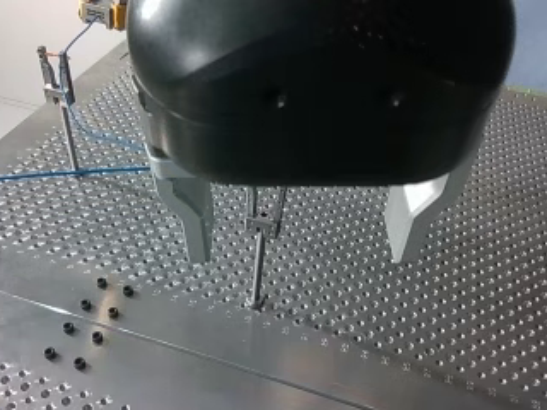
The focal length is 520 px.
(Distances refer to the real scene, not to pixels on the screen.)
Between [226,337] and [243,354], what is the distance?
0.99 inches

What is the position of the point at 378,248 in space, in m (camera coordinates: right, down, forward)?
(0.125, 0.052, 0.619)

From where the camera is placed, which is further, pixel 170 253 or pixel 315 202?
pixel 315 202

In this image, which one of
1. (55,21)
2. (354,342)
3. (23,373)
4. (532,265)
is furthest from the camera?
(55,21)

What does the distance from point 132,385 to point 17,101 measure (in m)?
1.859

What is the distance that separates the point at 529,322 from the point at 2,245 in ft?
1.884

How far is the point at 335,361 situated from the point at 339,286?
95mm

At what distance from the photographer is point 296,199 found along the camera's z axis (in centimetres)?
67.5

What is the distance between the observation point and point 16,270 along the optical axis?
0.541 metres

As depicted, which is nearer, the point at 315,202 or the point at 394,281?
the point at 394,281

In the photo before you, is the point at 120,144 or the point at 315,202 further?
the point at 120,144

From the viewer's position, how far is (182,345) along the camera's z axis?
19.36 inches

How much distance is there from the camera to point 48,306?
512 mm

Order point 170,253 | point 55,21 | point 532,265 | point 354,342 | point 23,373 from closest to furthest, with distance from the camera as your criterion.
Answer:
point 23,373 < point 354,342 < point 170,253 < point 532,265 < point 55,21

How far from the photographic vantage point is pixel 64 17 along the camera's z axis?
170.4cm

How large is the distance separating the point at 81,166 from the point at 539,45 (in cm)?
92.7

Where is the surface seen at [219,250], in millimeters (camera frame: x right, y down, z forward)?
(-62, 52, 593)

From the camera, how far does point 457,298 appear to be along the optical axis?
0.572m

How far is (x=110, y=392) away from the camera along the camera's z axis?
0.450 m

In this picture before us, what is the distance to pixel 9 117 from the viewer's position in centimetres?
197.2

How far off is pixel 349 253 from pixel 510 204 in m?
0.256

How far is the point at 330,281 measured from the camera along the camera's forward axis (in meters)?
0.573

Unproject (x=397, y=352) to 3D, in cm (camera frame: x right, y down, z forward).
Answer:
(12.1, 14.5, 51.0)
